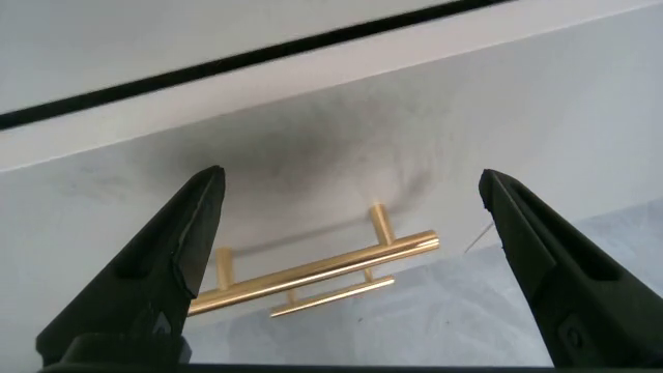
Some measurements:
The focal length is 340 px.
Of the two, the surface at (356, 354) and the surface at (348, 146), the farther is the surface at (356, 354).
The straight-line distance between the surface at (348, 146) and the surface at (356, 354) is five hundred twenty-one millimetres.
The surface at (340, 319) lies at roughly six hundred sixteen millimetres from the camera.
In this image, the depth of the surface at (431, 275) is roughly six hundred twenty-eight millimetres.
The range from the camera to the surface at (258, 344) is six hundred twenty millimetres.
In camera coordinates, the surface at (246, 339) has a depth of six hundred twenty-eight millimetres.
